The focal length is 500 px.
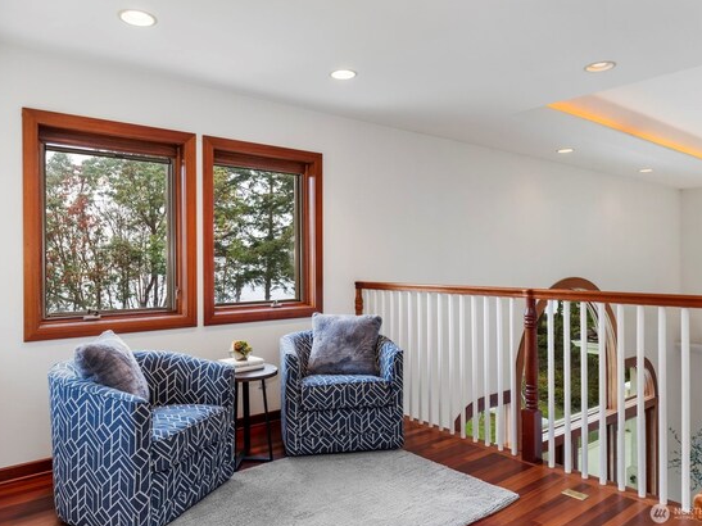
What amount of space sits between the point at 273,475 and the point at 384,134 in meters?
3.03

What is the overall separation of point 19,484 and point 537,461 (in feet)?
9.77

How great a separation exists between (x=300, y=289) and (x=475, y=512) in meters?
2.22

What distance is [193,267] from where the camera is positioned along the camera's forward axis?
3429mm

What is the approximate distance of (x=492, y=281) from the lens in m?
5.55

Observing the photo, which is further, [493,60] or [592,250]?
[592,250]

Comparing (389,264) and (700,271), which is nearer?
(389,264)

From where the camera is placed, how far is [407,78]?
11.1 feet

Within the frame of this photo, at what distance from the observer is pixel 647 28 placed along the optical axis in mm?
2661

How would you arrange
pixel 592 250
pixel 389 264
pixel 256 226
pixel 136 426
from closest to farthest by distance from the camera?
pixel 136 426 → pixel 256 226 → pixel 389 264 → pixel 592 250

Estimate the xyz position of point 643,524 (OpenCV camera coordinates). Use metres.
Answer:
(1.34, 1.20, 2.36)

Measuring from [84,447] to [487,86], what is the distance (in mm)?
3235

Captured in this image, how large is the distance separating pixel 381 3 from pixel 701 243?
7.96m

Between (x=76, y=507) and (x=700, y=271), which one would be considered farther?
(x=700, y=271)

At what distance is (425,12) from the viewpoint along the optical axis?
2457mm

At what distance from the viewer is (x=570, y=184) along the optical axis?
21.1ft

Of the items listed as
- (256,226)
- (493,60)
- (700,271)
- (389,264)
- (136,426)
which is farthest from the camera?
(700,271)

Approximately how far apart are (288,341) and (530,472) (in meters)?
1.68

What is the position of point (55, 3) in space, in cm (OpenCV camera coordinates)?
(-138, -122, 232)

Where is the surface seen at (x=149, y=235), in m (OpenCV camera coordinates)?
(-1.37, -0.19, 3.39)

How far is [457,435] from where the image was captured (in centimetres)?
356

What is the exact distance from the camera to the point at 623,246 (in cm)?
731

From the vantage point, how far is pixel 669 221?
814 centimetres
